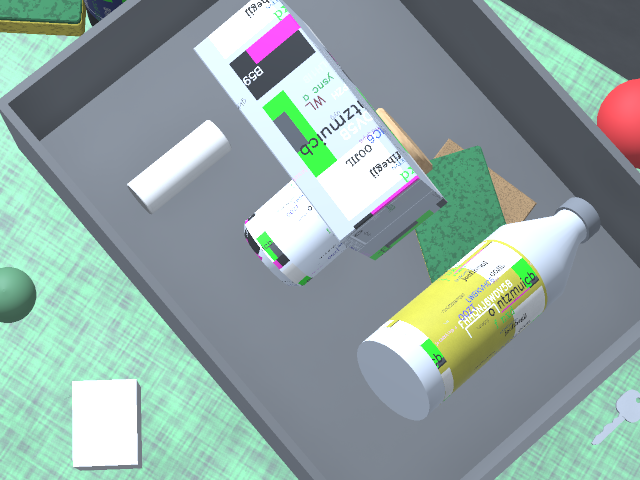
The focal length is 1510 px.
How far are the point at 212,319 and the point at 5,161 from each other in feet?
0.634

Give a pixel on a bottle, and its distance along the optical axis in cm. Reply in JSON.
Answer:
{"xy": [473, 310], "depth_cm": 96.0}

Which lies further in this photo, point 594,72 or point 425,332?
point 594,72

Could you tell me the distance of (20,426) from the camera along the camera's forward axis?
3.538 ft

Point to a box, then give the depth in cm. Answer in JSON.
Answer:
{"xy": [320, 127], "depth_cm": 93.1}

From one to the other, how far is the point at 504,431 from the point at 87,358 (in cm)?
30.6

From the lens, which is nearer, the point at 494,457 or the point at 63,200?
the point at 494,457

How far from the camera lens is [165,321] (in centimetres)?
109.3

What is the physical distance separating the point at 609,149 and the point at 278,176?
0.816 ft

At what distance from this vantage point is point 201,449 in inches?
42.64

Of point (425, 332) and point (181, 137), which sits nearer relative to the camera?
point (425, 332)

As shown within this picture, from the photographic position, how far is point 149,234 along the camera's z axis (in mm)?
1108

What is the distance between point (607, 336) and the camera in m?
1.114

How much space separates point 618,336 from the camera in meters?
1.115

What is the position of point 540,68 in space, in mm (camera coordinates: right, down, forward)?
(150, -117, 1028)

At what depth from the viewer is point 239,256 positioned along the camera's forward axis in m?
1.109

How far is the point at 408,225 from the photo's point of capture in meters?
0.989

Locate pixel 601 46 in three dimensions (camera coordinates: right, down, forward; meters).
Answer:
(0.373, -0.256, 2.003)

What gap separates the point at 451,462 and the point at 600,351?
138 millimetres
